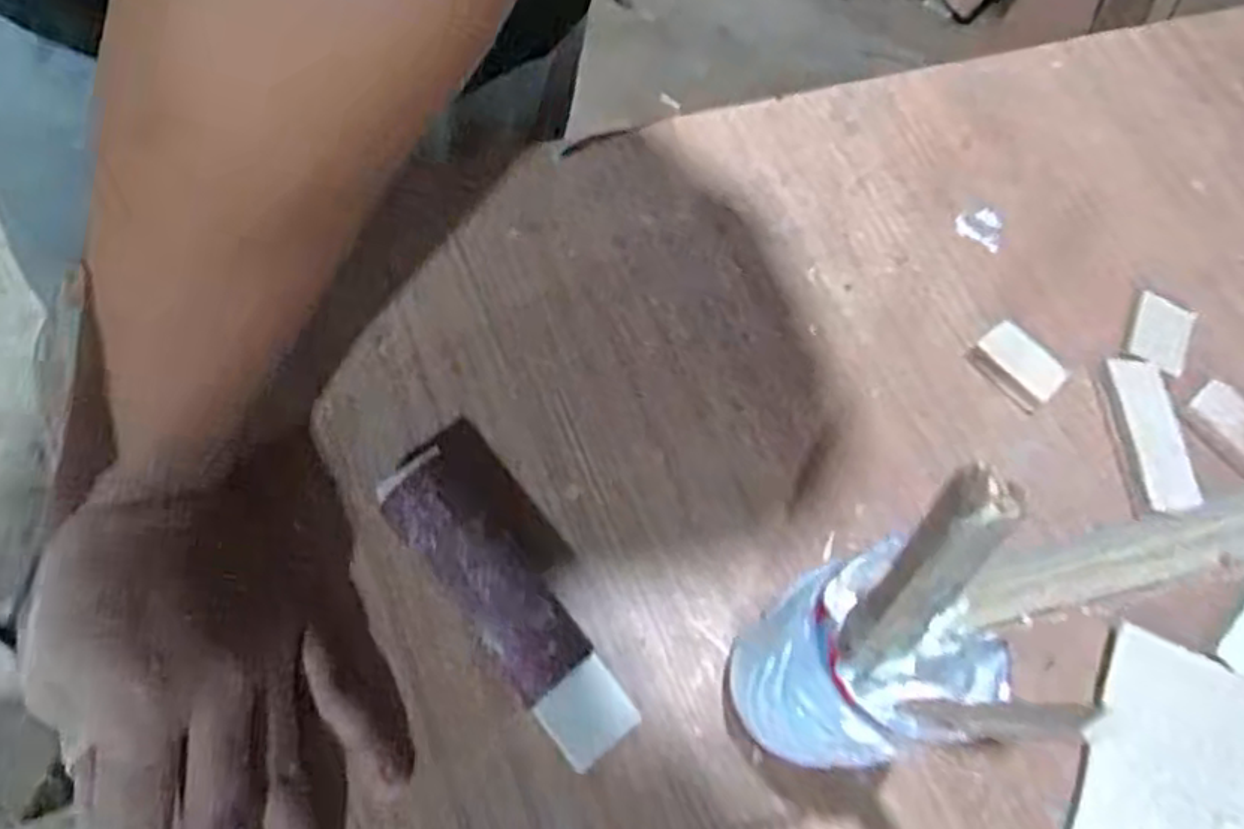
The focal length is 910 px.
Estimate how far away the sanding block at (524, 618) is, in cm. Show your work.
Edge pixels: (411, 451), (625, 738)
Actual span: about 13.9 cm
Apparent span = sqrt((625 - 411)^2 + (738 - 451)^2) = 358 px
Distance from the camera = focal length * actual span / apparent span = 910 * 13.9 / 358 = 35.3 cm
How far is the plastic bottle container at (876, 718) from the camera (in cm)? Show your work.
Edge pixels: (732, 711), (904, 540)
Actual span: about 8.5 cm
Apparent span = sqrt((904 - 732)^2 + (711 - 540)^2) = 243 px
Distance from the camera = focal length * actual span / apparent span = 910 * 8.5 / 243 = 31.8 cm
